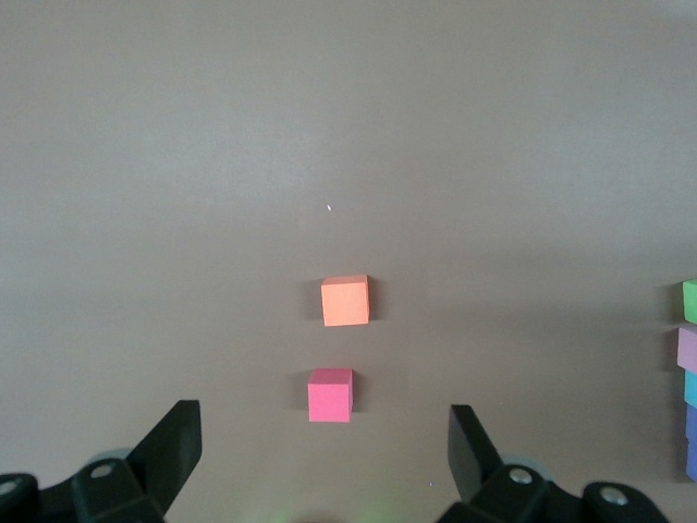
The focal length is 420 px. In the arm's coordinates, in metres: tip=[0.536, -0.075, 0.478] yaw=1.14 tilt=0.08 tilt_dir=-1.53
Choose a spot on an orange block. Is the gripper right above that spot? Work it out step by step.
Orange block: at (344, 293)
Spot straight below the gripper: (368, 267)
Offset right in the image ~ -0.032 m
Offset up in the image ~ -0.029 m
Image right, in the arm's axes = (cos(yaw), sin(yaw)) = (cos(1.14), sin(1.14)) = (0.418, 0.909)
Image up, in the arm's axes = (-sin(yaw), cos(yaw)) = (-0.909, 0.418)
Move = offset right * image right + offset up * image up = -0.032 * (0.418, 0.909) + (-0.029) * (-0.909, 0.418) = (0.013, -0.041) m
Target = tip + move = (0.536, -0.075) + (0.013, -0.041) = (0.549, -0.116) m
Length of the move = sqrt(0.013**2 + (-0.041)**2) = 0.043 m
Lined up (within 0.02 m)? 0.043 >= 0.02, so no
